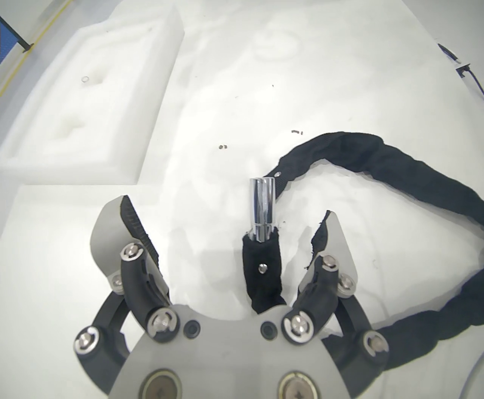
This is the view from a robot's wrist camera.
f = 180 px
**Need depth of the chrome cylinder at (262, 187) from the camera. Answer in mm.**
132

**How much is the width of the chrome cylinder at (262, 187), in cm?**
1.7

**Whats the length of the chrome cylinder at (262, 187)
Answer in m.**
0.048

